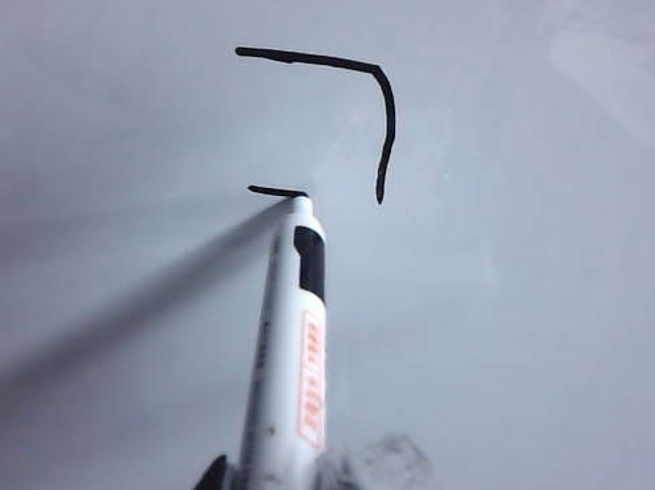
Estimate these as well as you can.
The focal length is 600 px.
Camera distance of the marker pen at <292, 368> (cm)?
Close to 11.3cm.
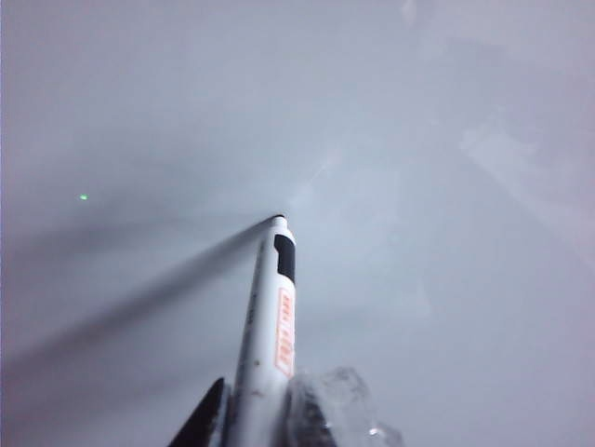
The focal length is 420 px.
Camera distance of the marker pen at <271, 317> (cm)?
Close to 11.6cm.
